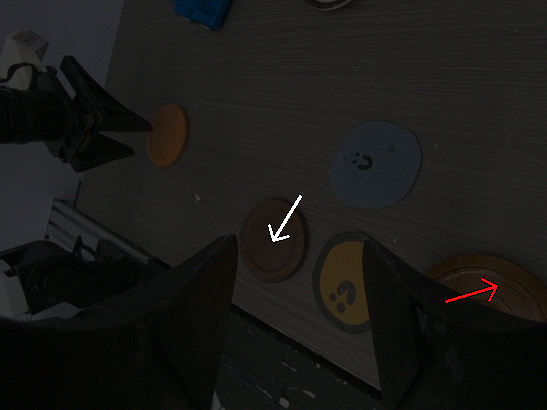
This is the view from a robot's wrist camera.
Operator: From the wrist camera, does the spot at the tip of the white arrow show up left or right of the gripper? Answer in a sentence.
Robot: Pretty sure it's left.
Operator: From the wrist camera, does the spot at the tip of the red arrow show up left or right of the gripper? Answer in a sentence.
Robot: That's right.
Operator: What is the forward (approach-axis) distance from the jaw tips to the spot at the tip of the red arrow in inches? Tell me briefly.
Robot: Around 1.7 inches to go.
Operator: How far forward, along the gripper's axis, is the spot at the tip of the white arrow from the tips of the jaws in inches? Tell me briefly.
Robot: Looks like 5.5 inches.
